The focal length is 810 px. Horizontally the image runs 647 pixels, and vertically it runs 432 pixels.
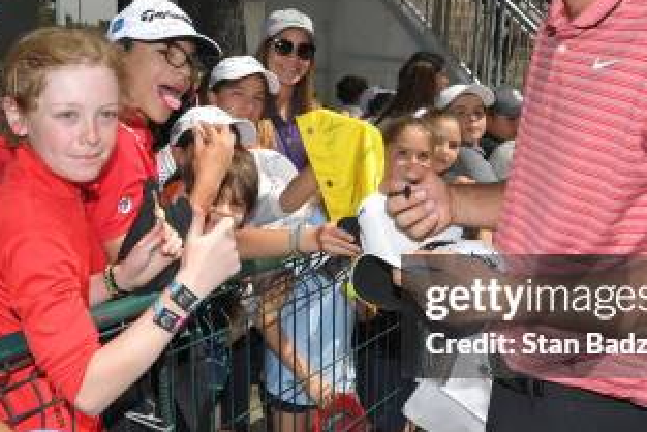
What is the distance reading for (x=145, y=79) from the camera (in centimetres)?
318

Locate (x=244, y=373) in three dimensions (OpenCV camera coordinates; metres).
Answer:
(-0.27, 0.53, 2.80)

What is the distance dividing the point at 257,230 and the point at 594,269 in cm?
142

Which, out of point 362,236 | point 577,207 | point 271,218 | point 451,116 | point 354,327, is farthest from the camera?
point 451,116

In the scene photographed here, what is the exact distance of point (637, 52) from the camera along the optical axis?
5.19ft

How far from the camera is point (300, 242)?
2.72 m

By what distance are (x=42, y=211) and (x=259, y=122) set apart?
2.67 meters

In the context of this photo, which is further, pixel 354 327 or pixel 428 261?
pixel 354 327

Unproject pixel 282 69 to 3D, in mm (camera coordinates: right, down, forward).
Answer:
(-248, -878, 4811)

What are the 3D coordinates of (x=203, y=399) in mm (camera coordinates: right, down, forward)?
(-361, 550, 2458)

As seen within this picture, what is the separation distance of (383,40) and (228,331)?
9383mm

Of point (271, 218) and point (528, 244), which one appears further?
point (271, 218)

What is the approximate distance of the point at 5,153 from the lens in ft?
10.1

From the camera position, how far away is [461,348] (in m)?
2.07

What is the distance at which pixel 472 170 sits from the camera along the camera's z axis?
175 inches

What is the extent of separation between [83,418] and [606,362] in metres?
1.19

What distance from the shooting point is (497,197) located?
7.59 feet

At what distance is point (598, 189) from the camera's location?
1661mm

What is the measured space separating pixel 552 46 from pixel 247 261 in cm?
106

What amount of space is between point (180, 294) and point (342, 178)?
1537mm

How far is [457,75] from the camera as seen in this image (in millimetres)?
9791

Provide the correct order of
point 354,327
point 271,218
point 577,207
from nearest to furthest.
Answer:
point 577,207 → point 354,327 → point 271,218
